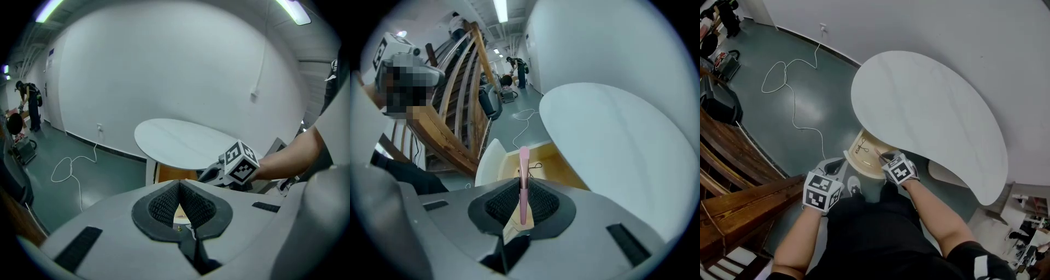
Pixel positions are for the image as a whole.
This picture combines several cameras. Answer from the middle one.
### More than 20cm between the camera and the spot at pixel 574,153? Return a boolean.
False

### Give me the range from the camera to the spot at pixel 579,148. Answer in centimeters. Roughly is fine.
10cm.

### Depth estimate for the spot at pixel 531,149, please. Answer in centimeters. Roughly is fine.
28cm.

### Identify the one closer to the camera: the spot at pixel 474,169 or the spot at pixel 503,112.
The spot at pixel 474,169.

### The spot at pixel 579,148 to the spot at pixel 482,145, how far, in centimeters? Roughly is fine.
129cm.

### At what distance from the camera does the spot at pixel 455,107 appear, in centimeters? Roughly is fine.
107cm.

